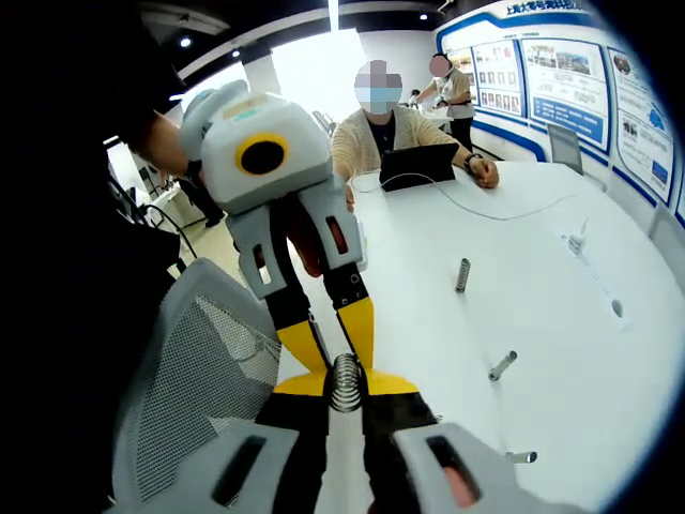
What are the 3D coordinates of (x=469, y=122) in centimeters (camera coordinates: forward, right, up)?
(175.2, 127.8, 149.7)

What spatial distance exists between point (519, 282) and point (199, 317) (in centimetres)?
47.2

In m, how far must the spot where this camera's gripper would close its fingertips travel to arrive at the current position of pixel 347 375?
0.013

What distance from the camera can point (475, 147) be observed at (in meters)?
2.903

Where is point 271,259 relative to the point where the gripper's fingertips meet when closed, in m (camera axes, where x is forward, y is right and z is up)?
(0.006, -0.050, 0.065)

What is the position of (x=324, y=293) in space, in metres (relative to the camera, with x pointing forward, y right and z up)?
(0.362, -0.036, -0.046)

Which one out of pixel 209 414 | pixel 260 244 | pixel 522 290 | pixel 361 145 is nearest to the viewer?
pixel 260 244

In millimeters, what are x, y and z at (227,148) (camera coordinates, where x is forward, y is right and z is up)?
(85, -57, 55)

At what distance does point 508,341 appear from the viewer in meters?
0.226

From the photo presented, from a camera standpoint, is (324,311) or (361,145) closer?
(324,311)

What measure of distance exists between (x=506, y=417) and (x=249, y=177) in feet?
1.047

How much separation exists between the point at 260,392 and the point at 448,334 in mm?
276

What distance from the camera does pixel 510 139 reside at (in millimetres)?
2014

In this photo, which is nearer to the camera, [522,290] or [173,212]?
[522,290]

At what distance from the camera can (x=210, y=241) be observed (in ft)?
7.849

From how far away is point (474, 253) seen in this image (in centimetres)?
35.5

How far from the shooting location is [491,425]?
16.0cm

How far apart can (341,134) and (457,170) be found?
0.464 m

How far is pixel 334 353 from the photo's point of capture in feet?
0.912

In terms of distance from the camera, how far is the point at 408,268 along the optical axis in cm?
36.5

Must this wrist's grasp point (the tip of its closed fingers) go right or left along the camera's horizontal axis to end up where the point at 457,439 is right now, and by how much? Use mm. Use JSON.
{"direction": "right", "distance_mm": 28}

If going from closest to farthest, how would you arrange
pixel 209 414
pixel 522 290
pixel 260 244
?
1. pixel 260 244
2. pixel 209 414
3. pixel 522 290

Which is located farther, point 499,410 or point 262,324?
point 262,324

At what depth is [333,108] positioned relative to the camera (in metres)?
3.442

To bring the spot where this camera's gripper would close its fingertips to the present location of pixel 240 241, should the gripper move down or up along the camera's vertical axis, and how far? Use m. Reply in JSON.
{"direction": "up", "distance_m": 0.077}

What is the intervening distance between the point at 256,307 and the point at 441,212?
1.387 ft

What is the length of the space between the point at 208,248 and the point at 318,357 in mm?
2682
